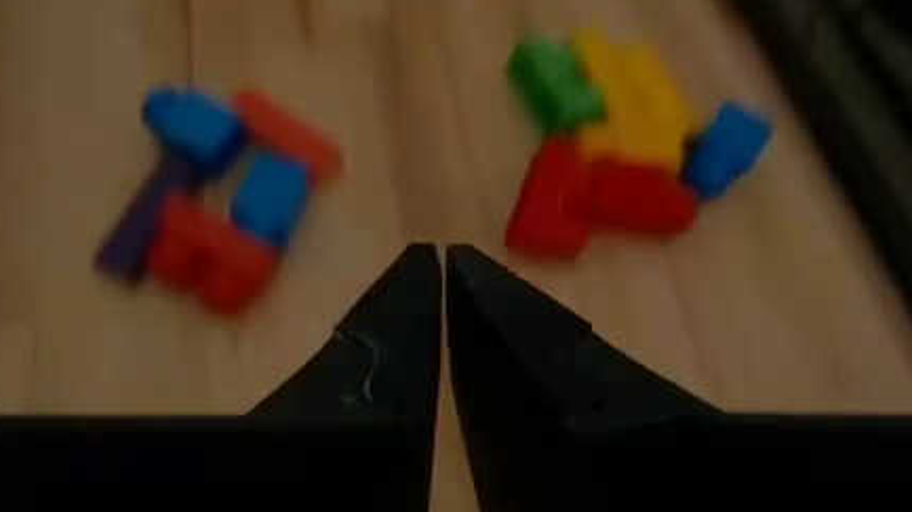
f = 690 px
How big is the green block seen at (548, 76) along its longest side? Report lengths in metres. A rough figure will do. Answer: About 0.07 metres
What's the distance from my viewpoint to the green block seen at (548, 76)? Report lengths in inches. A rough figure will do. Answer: About 16 inches
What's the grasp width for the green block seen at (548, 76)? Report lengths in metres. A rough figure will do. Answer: About 0.04 metres
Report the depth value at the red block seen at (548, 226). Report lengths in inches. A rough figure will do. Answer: About 15 inches
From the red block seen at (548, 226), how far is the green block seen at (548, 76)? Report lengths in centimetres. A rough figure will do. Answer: About 10 centimetres
